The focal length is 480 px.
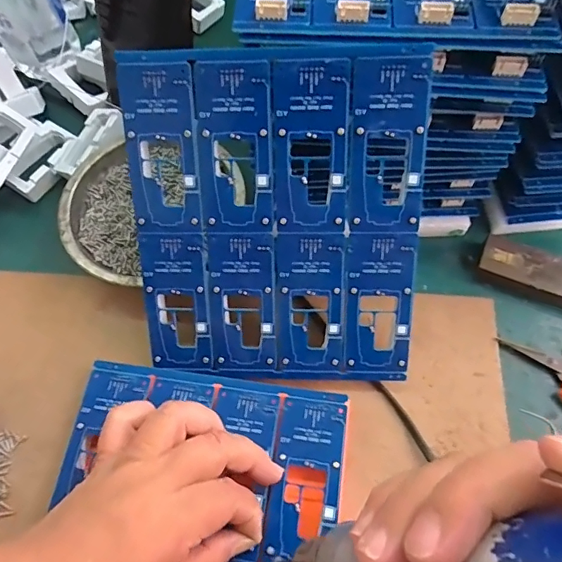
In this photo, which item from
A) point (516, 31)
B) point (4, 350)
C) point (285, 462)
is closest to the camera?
point (516, 31)

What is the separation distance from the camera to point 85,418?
0.287 meters

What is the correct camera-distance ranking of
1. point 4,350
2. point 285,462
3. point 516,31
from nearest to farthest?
point 516,31 < point 285,462 < point 4,350

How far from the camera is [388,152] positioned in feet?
0.833

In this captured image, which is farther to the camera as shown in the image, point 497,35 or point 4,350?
point 4,350

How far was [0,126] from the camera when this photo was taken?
38.8 centimetres

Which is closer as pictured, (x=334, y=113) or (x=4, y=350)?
(x=334, y=113)

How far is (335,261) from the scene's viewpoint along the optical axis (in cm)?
27.6

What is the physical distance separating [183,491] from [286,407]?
8.4 centimetres

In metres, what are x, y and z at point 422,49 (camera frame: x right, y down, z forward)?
(0.070, -0.114, 0.235)

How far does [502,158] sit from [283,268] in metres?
0.155

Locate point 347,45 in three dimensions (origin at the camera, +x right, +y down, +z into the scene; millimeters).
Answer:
(33, -118, 238)

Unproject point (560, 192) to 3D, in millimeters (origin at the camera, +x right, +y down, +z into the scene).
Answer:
(190, -61, 324)

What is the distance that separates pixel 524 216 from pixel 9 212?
39.6cm

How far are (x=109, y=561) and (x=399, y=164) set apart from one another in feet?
0.765

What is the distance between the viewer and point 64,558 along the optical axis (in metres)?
0.206

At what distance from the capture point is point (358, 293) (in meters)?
0.282

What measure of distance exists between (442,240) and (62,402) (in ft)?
0.949

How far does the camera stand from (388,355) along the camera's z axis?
0.966 ft

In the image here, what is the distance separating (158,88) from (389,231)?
5.71 inches

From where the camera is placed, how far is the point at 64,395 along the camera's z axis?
12.43 inches

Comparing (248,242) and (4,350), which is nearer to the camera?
(248,242)

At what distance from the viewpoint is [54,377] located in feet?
1.054
